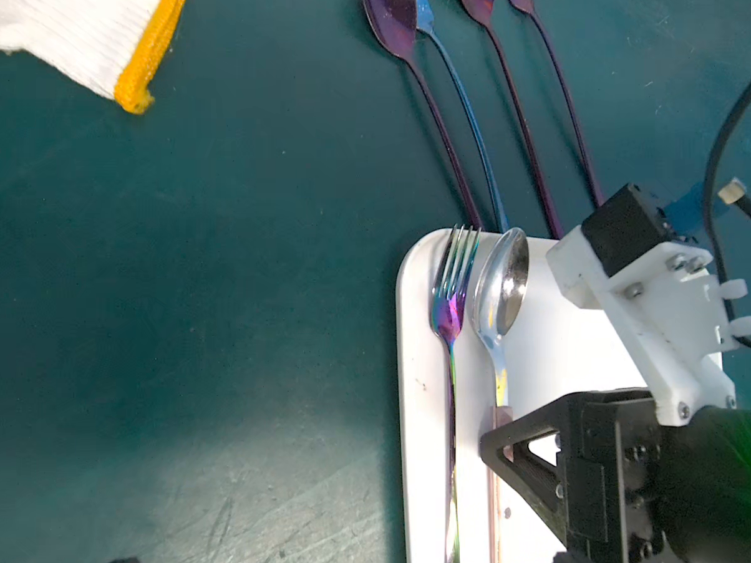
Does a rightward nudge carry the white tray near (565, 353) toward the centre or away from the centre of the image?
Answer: away from the centre
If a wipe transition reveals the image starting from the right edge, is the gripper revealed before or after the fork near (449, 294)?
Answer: after
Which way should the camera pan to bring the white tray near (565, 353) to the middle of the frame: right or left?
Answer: right
